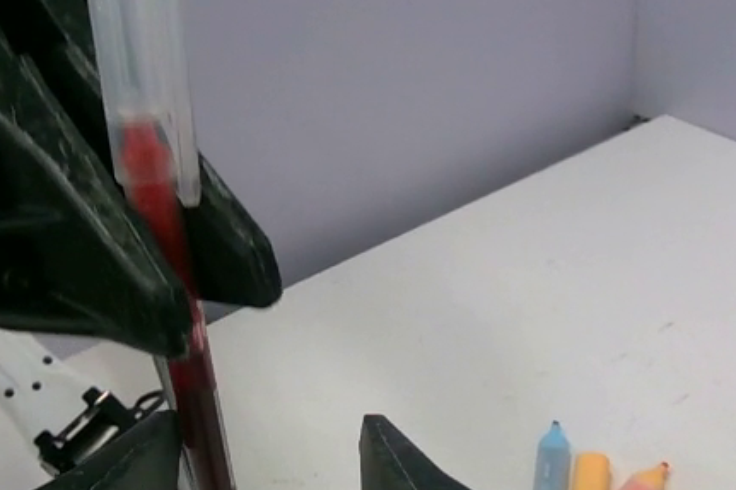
Query: For the light-blue marker, what's the left/right correction for the gripper? Answer in millimeters.
Result: Best guess: 208mm to the right.
Query: Could you estimate how far the light-blue marker is from the camera? Answer in millimeters.
Result: The light-blue marker sits about 520mm away.
